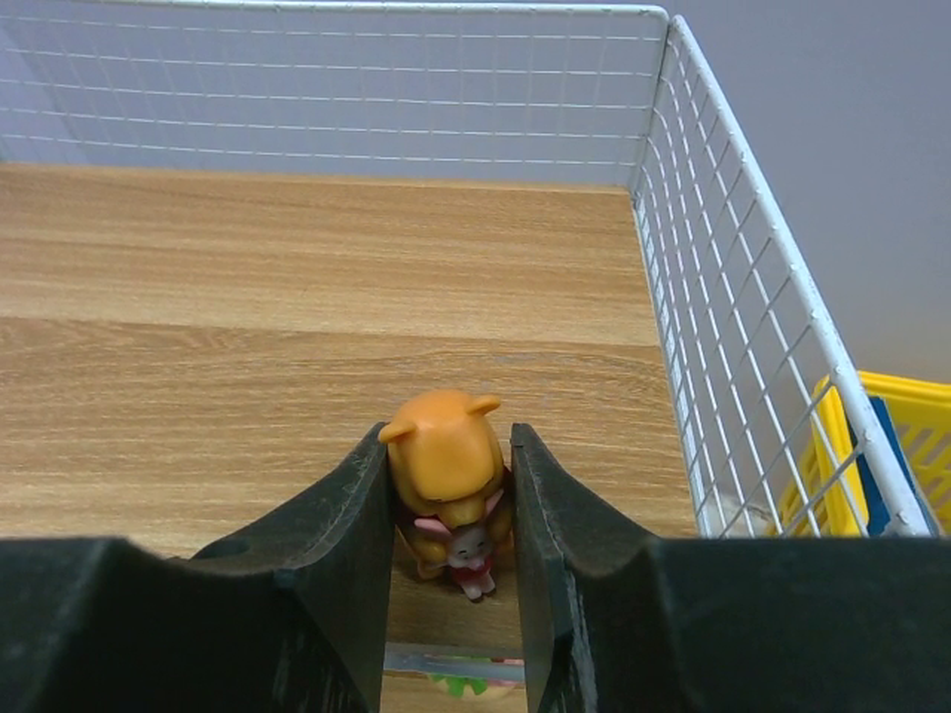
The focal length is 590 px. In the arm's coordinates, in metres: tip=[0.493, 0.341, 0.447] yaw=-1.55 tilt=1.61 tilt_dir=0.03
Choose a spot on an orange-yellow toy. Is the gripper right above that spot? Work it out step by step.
Orange-yellow toy: at (448, 467)
Where the gripper would land: (457, 468)
Error right in the image: about -0.001 m
Error up in the image: about -0.025 m
Image right, in the arm's axes = (cos(yaw), sin(yaw)) = (cos(-1.55), sin(-1.55)) = (0.021, -1.000)
Image up, in the arm's axes = (-sin(yaw), cos(yaw)) = (1.000, 0.021)
Move = error right * image right + error up * image up = -0.001 * (0.021, -1.000) + (-0.025) * (1.000, 0.021) = (-0.025, 0.000) m
Goal = tip + move = (0.493, 0.341) + (-0.025, 0.000) = (0.468, 0.341) m
Distance to move = sqrt((-0.025)^2 + 0.000^2) = 0.025 m
Lined up (within 0.02 m)? 0.025 >= 0.02, so no
